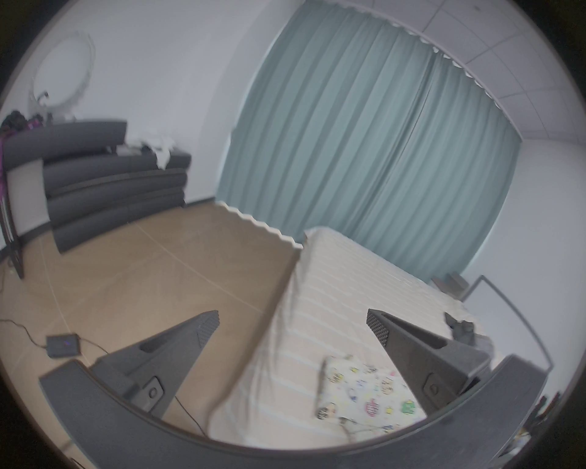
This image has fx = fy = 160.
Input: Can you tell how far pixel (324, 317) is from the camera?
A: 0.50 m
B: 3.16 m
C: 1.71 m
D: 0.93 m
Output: A
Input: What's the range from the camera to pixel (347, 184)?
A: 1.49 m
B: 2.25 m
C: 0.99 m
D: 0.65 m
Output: A
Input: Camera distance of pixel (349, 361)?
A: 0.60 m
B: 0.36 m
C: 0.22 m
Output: B
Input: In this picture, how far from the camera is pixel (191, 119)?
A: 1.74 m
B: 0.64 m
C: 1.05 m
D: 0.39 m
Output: C
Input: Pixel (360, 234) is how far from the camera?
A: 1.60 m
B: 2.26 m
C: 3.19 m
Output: A
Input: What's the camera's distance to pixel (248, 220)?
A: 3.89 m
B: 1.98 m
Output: B
